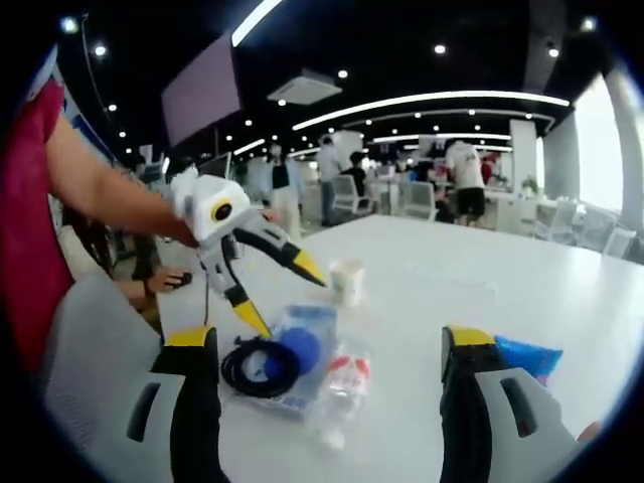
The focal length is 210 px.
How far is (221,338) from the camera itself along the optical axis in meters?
0.32

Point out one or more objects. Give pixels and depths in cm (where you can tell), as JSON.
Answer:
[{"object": "paper cup", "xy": [347, 281], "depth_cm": 39.4}, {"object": "blue-printed packet", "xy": [302, 337], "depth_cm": 31.7}, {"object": "red label", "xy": [346, 378], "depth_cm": 19.3}, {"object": "black cable coil", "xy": [259, 366]}, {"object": "blue wrapper", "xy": [527, 357]}]

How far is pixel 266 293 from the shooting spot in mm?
482

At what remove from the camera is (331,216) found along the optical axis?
3510 mm

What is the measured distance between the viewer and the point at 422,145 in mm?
2917

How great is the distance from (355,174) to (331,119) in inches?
113.17

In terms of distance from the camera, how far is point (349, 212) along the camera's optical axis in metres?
3.13

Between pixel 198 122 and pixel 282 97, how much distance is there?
3.03 meters

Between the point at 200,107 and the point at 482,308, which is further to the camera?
the point at 200,107

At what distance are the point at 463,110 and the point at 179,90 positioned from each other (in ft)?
17.37

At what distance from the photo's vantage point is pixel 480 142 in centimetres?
411.5

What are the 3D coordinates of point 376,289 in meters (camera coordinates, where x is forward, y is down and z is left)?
(0.472, 0.120, -0.115)

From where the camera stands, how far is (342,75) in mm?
2586

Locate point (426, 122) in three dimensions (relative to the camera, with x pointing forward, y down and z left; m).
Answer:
(4.626, -3.044, -2.633)

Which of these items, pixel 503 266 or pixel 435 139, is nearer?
pixel 503 266

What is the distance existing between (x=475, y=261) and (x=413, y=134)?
17.945 feet

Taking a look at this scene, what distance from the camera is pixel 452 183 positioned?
7.775 feet

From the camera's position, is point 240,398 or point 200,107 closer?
point 240,398
